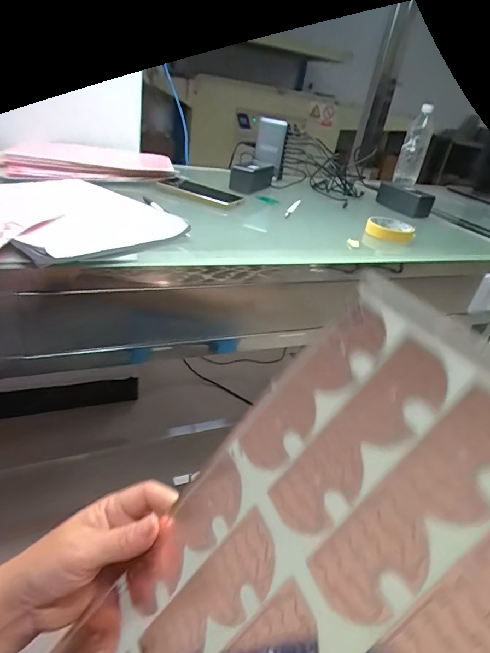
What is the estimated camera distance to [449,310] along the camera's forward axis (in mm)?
806

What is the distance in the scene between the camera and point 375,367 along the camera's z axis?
71.0 cm

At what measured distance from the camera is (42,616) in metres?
0.282

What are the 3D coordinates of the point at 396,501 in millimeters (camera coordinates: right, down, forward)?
(217, 251, 590)

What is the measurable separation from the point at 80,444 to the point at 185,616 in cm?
48.7

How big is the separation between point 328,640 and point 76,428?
2.746 feet

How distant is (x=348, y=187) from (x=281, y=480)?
71.7 centimetres

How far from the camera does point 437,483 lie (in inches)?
22.31

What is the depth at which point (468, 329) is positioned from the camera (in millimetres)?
846

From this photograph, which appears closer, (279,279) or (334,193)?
(279,279)

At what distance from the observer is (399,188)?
92.1 centimetres

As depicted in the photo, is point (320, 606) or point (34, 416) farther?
point (34, 416)

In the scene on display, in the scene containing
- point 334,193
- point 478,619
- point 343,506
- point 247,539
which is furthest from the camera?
point 334,193

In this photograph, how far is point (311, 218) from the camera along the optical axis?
109.8 centimetres

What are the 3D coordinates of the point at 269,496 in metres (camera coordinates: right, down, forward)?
(0.044, 0.301, 0.729)

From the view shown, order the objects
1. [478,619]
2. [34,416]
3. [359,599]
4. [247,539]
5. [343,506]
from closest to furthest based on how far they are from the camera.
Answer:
[478,619] < [359,599] < [343,506] < [247,539] < [34,416]

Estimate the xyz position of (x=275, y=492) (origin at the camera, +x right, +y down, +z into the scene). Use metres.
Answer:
(0.054, 0.292, 0.727)

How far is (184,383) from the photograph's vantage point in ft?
4.566

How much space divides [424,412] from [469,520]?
0.154m

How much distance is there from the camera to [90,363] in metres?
0.557

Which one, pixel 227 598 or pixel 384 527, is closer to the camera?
pixel 384 527

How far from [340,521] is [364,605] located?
0.359 ft

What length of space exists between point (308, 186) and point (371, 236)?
0.304m
